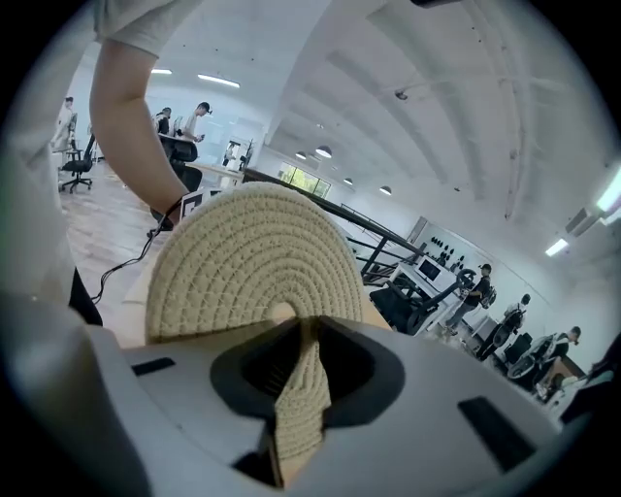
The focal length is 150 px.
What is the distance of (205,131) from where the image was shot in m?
3.388

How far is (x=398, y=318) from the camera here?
3.630 ft

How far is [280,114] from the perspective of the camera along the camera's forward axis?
226.4 cm

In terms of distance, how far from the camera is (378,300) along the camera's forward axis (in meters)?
1.273

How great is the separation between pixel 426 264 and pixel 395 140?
14.021 ft

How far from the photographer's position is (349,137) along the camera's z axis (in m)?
4.676

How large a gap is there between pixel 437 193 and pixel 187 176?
734.9 centimetres

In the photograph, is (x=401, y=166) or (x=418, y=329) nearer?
(x=418, y=329)

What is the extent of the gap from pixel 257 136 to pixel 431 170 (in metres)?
6.149

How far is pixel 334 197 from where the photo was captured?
7.263 m

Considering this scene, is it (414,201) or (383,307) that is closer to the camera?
(383,307)

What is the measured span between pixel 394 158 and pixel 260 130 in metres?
4.992

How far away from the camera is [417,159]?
3876 millimetres

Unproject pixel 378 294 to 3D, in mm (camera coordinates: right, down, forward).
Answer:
(703, 490, 1361)

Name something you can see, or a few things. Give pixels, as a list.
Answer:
- disc [253, 261]

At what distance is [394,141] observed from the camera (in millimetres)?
3689

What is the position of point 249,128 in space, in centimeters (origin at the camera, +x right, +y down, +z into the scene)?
(-199.4, -394.6, 393.9)
